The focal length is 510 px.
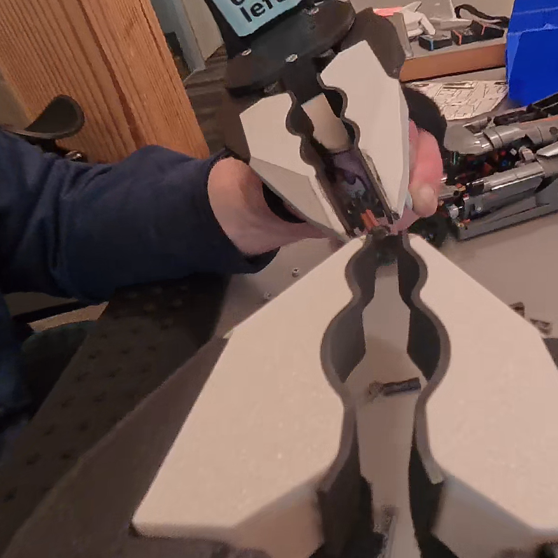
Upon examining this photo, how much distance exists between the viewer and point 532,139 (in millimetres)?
400

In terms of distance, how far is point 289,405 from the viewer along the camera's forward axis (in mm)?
81

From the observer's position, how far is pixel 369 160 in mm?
170

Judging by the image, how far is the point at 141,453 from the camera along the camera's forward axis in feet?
0.255

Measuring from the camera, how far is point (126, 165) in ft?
1.438
